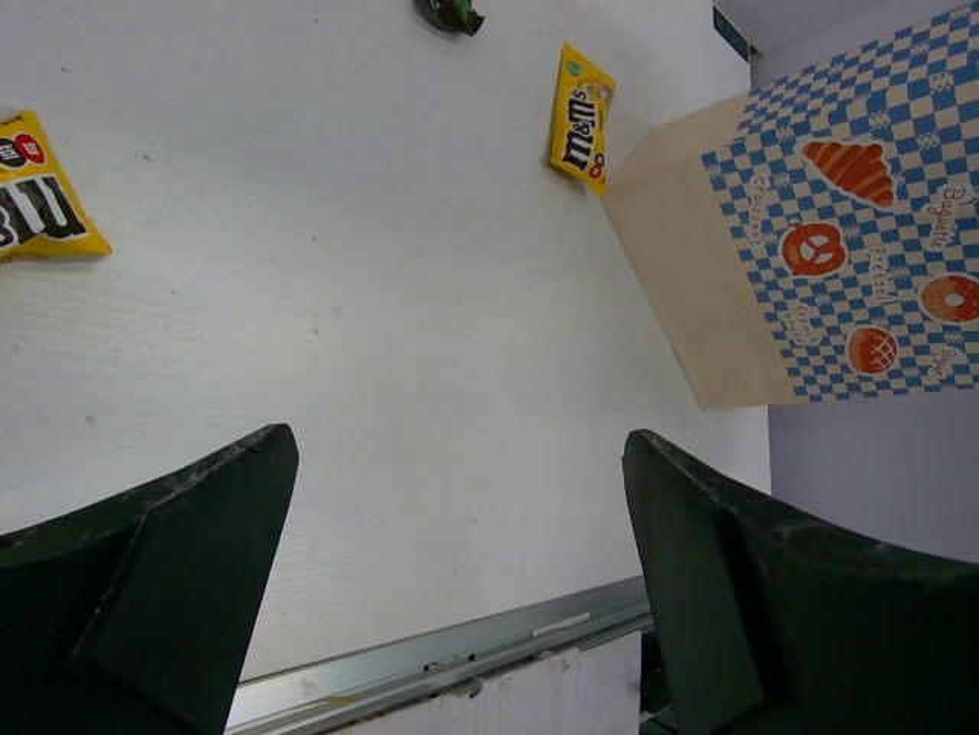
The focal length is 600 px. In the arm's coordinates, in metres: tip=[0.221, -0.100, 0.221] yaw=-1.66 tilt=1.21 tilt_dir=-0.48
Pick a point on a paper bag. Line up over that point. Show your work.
Paper bag: at (797, 222)
Spot straight below the gripper: (173, 453)
Offset right in the picture ≈ 0.404 m
Offset up in the picture ≈ 0.190 m
Picture right, in the arm's axes = (cos(yaw), sin(yaw)) = (cos(-1.66), sin(-1.66)) = (-0.089, -0.996)
Picture up, in the arm's axes = (-sin(yaw), cos(yaw)) = (0.996, -0.089)
Move = offset right × picture right + offset up × picture up = 0.404 × (-0.089, -0.996) + 0.190 × (0.996, -0.089) = (0.153, -0.419) m
Target = tip + move = (0.221, -0.100) + (0.153, -0.419) = (0.374, -0.519) m
Distance to move = √(0.153² + (-0.419)²) = 0.446 m
Lined up before the move (within 0.02 m)? 0.446 ≥ 0.02, so no
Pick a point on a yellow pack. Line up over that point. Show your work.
Yellow pack: at (46, 222)
Spot straight below the gripper: (173, 453)
Offset right in the picture ≈ -0.066 m
Offset up in the picture ≈ 0.092 m
Picture right, in the arm's axes = (cos(yaw), sin(yaw)) = (cos(-1.66), sin(-1.66)) = (-0.089, -0.996)
Picture up, in the arm's axes = (-sin(yaw), cos(yaw)) = (0.996, -0.089)
Move = offset right × picture right + offset up × picture up = -0.066 × (-0.089, -0.996) + 0.092 × (0.996, -0.089) = (0.098, 0.058) m
Target = tip + move = (0.221, -0.100) + (0.098, 0.058) = (0.319, -0.042) m
Distance to move = √(0.098² + 0.058²) = 0.114 m
Lined up before the move (within 0.02 m)? 0.114 ≥ 0.02, so no
